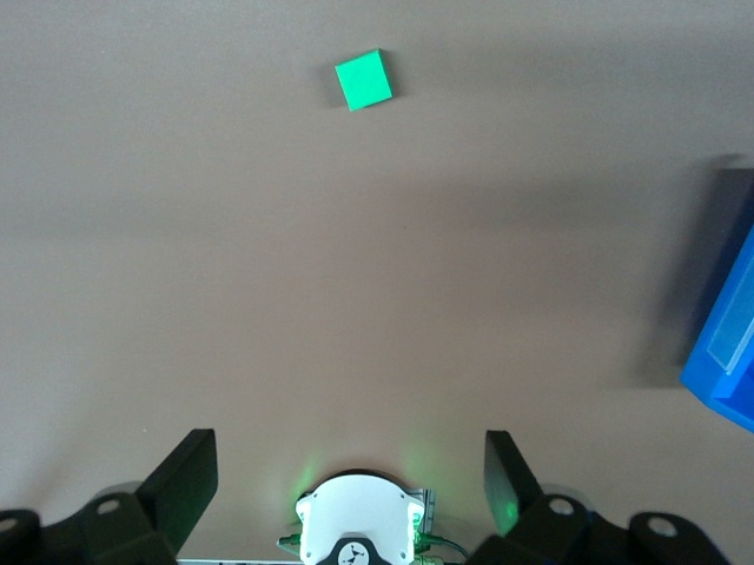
**Question:** How far into the scene is the small bright green cube at <362, 75>, counting from the camera? Answer in a sentence.
**Answer:** It's roughly 346 mm from the lens.

**Question:** I need the width of the small bright green cube at <362, 75>. Tell me briefly.
**Answer:** Somewhere near 34 mm.

